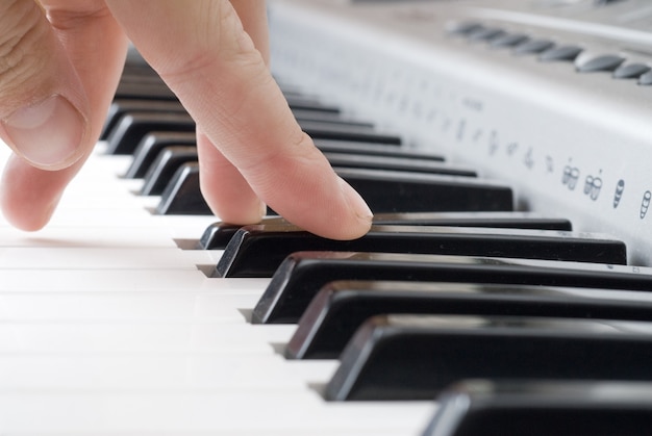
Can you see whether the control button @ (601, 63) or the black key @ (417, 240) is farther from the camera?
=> the control button
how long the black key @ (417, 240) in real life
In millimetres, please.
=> around 84 mm
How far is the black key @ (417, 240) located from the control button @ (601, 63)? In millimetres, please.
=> around 86 mm
